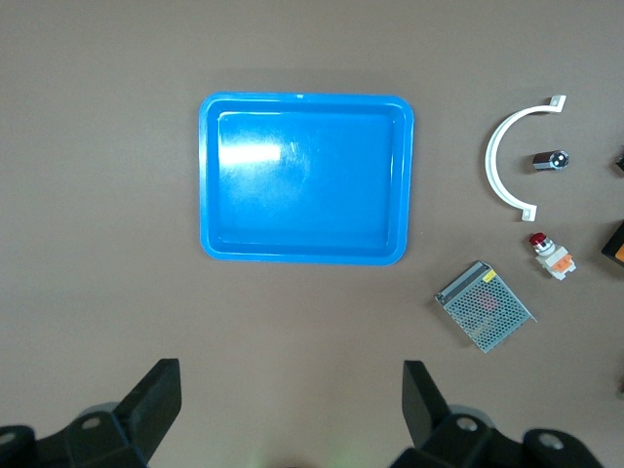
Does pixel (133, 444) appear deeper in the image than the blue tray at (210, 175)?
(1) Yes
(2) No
(2) No
